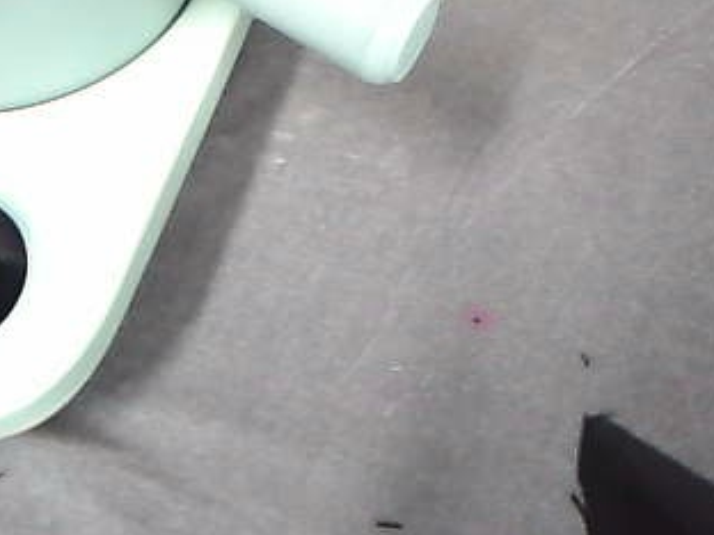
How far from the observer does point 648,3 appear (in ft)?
1.40

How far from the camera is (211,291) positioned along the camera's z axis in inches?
13.82

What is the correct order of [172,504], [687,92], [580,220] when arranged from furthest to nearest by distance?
1. [687,92]
2. [580,220]
3. [172,504]

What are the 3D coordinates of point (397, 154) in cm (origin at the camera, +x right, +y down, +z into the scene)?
(1.5, -4.2, 38.2)

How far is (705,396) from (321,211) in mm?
142

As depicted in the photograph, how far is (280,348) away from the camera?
0.34 meters

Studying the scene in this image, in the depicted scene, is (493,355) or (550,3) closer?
(493,355)

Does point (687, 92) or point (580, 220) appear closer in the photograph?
point (580, 220)

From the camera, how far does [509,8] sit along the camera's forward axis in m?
0.42

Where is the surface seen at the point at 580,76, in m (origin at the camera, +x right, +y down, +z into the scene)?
(0.086, -0.074, 0.405)

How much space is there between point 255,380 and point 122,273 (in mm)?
69

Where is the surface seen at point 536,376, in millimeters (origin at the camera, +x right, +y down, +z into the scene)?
(59, 36, 351)

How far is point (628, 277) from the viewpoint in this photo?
0.37 meters

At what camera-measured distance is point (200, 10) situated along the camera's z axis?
13.07 inches

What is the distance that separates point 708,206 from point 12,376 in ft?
0.83

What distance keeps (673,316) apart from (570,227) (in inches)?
1.79

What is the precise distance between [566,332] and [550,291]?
0.02 metres

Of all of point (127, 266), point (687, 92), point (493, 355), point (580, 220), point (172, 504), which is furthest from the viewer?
point (687, 92)

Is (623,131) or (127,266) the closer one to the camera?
(127,266)

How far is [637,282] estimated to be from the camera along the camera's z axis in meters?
0.37

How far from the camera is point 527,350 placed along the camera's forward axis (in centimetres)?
35.4

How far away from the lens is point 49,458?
321 mm

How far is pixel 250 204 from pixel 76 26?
100mm
